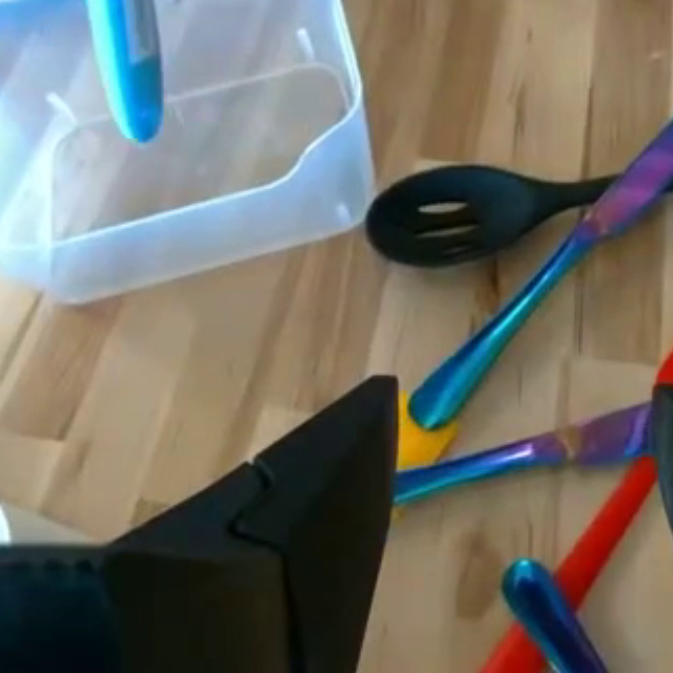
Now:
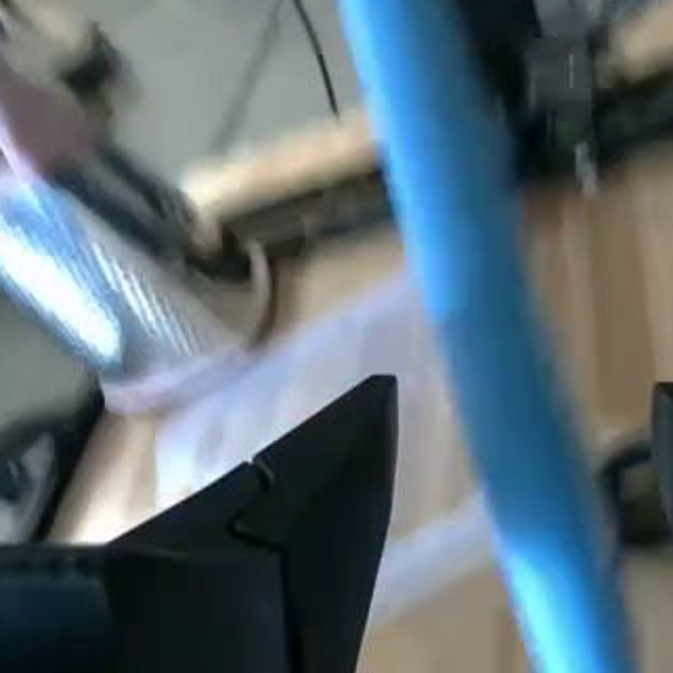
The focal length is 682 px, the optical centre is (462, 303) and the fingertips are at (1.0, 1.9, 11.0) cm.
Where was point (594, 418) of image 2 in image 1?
[413, 148]
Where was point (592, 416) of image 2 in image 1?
[412, 145]
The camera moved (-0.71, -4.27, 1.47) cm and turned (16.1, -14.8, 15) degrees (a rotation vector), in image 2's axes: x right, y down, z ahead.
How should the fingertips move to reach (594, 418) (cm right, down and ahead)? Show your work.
Match in image 1: (413, 148)
Lens distortion: small
With the camera's turn undone = (413, 148) rotated by (-16.1, 14.8, -15) degrees = (576, 335)
Shift in y = 335 - 418 = -83 px
Pixels from centre = 335 - 303 = 32 px
Depth = (focal length * move down - pixels from centre * move ahead) / shift = (682 * (-4.27) - 32 * 1.47) / (-83) = (-2912.14 - 47.04) / (-83) = -2959.18 / (-83) = 35.7 cm
Right of the camera = (x - centre x) * depth / focal length = (594 - 462) * 35.7 / 682 = 6.9 cm
Down from the camera = (y - centre y) * depth / focal length = (418 - 303) * 35.7 / 682 = 6.0 cm
Offset = (right, down, depth) - fingertips = (6.9, 6.0, 35.7) - (1.0, 1.9, 11.0) = (5.9, 4.1, 24.7) cm
Between the fingers? no
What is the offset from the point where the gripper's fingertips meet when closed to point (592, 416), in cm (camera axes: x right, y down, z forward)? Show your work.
Match in image 1: (412, 145)
Lens distortion: small
With the camera's turn undone = (412, 145) rotated by (-16.1, 14.8, -15) degrees = (574, 333)
Shift in y = 333 - 416 = -83 px
Pixels from centre = 333 - 303 = 30 px
Depth = (focal length * move down - pixels from centre * move ahead) / shift = (682 * (-4.27) - 30 * 1.47) / (-83) = (-2912.14 - 44.1) / (-83) = -2956.24 / (-83) = 35.6 cm
Right of the camera = (x - centre x) * depth / focal length = (592 - 462) * 35.6 / 682 = 6.8 cm
Down from the camera = (y - centre y) * depth / focal length = (416 - 303) * 35.6 / 682 = 5.9 cm
Offset = (right, down, depth) - fingertips = (6.8, 5.9, 35.6) - (1.0, 1.9, 11.0) = (5.8, 4.0, 24.6) cm
Between the fingers? no
